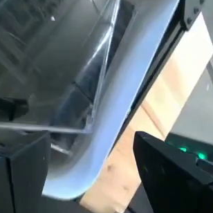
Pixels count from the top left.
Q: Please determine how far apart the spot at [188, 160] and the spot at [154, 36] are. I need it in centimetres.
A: 11.8 cm
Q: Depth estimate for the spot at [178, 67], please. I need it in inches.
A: 14.7 in
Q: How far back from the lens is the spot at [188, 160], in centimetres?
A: 7.7 cm
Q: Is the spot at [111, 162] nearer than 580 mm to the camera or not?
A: yep
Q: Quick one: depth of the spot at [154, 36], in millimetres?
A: 172 mm
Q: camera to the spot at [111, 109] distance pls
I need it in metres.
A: 0.169 m
